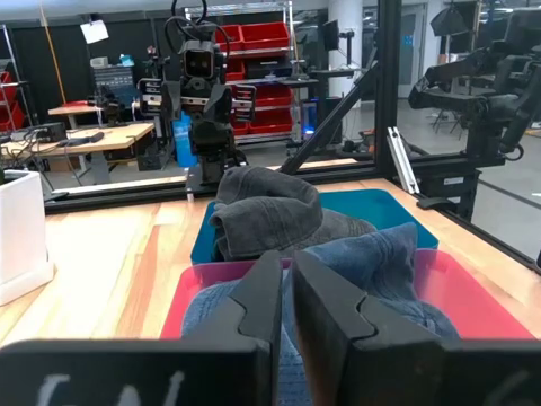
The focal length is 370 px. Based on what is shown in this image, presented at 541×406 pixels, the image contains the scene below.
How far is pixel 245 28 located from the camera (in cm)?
437.7

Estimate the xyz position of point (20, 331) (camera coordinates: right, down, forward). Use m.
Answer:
(-0.281, 0.144, 0.393)

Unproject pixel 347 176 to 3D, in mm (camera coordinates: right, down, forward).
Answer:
(173, -60, 830)

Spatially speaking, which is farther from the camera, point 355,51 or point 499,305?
point 355,51

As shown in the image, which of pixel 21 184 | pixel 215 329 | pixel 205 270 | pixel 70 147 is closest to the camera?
pixel 215 329

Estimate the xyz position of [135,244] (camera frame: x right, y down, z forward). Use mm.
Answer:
(-220, 67, 586)

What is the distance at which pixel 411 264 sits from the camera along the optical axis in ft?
1.054

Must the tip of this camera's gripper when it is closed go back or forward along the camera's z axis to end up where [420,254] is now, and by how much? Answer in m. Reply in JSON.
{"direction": "forward", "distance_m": 0.258}

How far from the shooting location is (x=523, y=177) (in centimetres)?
318.8

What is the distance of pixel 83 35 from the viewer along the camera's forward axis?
4.075 metres

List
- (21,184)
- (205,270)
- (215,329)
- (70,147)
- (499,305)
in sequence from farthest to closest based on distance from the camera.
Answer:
(70,147) > (21,184) > (205,270) > (499,305) > (215,329)

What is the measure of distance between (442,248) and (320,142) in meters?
0.357

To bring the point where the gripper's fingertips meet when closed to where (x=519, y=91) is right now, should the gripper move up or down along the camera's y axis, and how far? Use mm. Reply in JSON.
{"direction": "up", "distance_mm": 223}

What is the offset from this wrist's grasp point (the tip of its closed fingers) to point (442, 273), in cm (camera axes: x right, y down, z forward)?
(16.1, 4.8, 24.9)

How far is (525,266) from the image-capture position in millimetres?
466

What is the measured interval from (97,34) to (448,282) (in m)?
4.762

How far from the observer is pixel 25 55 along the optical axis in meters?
4.042

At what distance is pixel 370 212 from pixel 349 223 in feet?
0.349

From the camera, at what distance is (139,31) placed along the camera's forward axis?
4247 millimetres

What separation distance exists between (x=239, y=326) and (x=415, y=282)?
356mm

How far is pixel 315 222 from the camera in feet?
1.354

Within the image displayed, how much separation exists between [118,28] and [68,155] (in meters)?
2.899

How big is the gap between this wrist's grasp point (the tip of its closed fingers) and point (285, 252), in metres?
0.266

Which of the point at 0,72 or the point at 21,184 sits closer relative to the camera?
the point at 21,184

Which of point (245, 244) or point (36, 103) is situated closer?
point (245, 244)

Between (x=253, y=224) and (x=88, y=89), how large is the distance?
4628mm

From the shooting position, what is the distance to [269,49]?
441.3 cm
